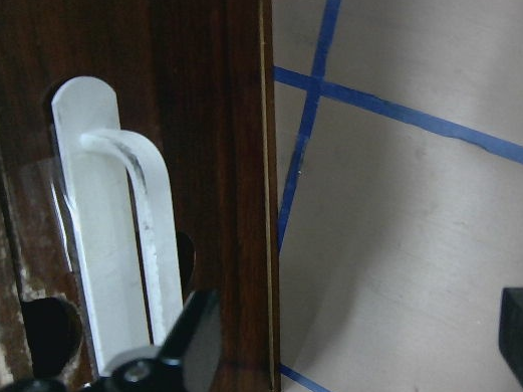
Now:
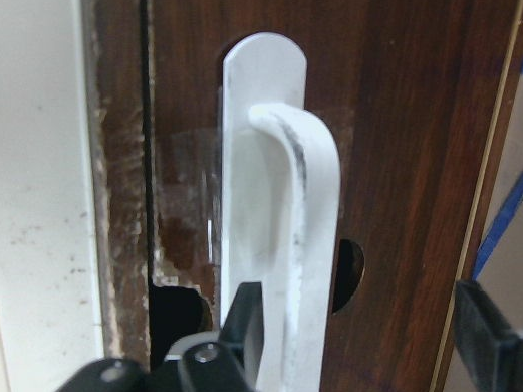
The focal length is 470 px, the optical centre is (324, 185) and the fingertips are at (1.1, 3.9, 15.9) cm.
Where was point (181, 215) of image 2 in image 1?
[38, 235]
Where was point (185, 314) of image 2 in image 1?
[54, 322]
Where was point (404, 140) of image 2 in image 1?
[201, 143]
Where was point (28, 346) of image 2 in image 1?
out of view
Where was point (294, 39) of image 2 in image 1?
[103, 79]
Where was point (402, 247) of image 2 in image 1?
[220, 229]
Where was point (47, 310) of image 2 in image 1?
out of view
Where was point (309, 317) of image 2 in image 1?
[168, 284]
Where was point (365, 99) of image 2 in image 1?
[165, 116]
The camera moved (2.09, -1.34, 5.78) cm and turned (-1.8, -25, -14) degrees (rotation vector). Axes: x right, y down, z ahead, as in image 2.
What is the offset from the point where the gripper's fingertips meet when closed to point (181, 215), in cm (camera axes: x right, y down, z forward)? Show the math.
In image 1: (38, 235)
Lens distortion: small
Without the rotation = (38, 235) rotated by (1.8, 25, 14) degrees = (269, 176)
Disparity in x = 269 - 181 = 88 px
Pixels from centre = 269 - 324 = -55 px
Depth = (focal length * move right - pixels from centre * move ahead) / disparity = (470 * 2.09 - (-55) * 5.78) / 88 = (982.3 - (-317.9)) / 88 = 1300.2 / 88 = 14.8 cm
Right of the camera = (x - centre x) * depth / focal length = (181 - 324) * 14.8 / 470 = -4.5 cm
Down from the camera = (y - centre y) * depth / focal length = (215 - 185) * 14.8 / 470 = 0.9 cm
Offset = (right, down, depth) - fingertips = (-4.5, 0.9, 14.8) - (1.1, 3.9, 15.9) = (-5.6, -3.0, -1.1) cm
Would the fingertips close on that exact spot? no
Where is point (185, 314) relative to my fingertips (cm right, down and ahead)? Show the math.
In image 1: (54, 322)
Lens distortion: small
Without the rotation = (54, 322) rotated by (1.8, 25, 14) degrees = (264, 252)
Disparity in x = 264 - 185 = 79 px
Pixels from centre = 264 - 324 = -60 px
Depth = (focal length * move right - pixels from centre * move ahead) / disparity = (470 * 2.09 - (-60) * 5.78) / 79 = (982.3 - (-346.8)) / 79 = 1329.1 / 79 = 16.8 cm
Right of the camera = (x - centre x) * depth / focal length = (185 - 324) * 16.8 / 470 = -5.0 cm
Down from the camera = (y - centre y) * depth / focal length = (314 - 185) * 16.8 / 470 = 4.6 cm
Offset = (right, down, depth) - fingertips = (-5.0, 4.6, 16.8) - (1.1, 3.9, 15.9) = (-6.1, 0.7, 0.9) cm
Would the fingertips close on that exact spot? no
